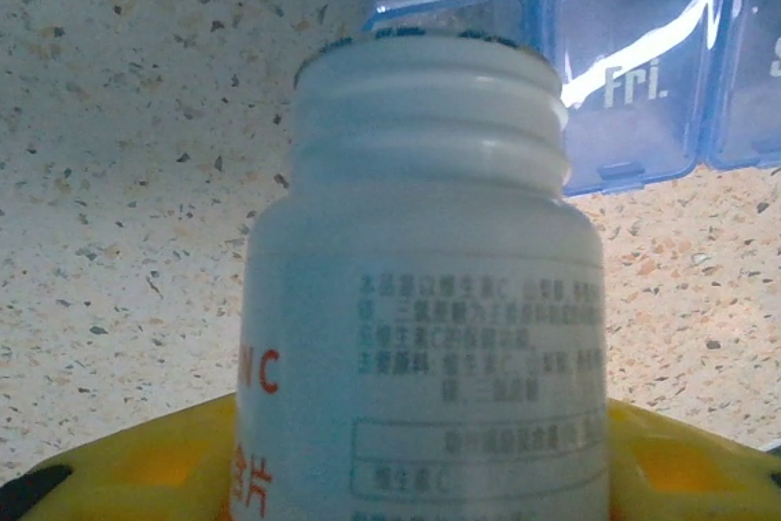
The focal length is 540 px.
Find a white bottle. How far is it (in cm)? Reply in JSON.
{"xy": [422, 399], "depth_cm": 5.0}
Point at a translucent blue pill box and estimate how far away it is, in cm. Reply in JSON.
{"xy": [780, 101], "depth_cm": 9.1}
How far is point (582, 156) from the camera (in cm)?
9.6
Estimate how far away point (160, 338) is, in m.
0.149
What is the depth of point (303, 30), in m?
0.103
